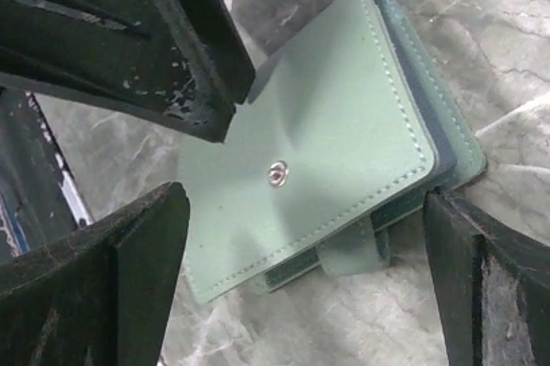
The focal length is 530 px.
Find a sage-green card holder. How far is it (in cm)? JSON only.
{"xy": [349, 127], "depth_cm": 15.3}
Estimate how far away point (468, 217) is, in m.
0.110
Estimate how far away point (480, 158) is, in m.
0.158
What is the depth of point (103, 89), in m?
0.149
